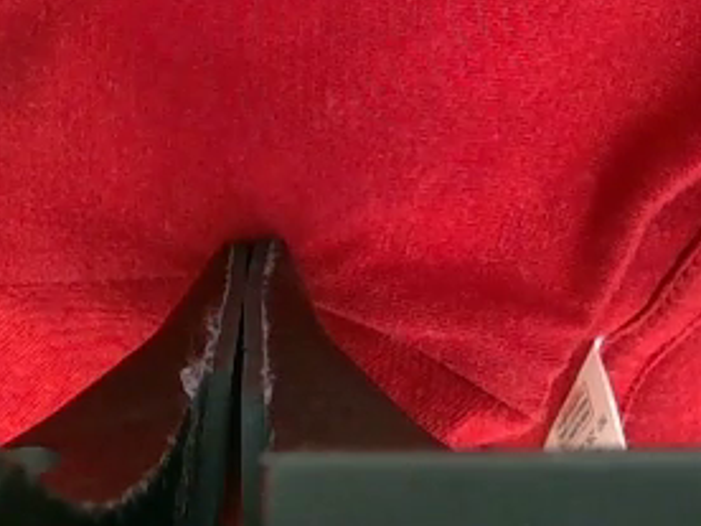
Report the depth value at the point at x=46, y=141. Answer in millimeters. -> 141 mm.
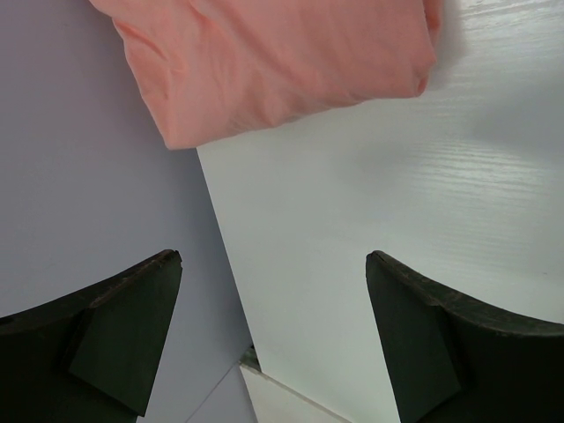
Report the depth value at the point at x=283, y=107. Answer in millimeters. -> 211 mm.
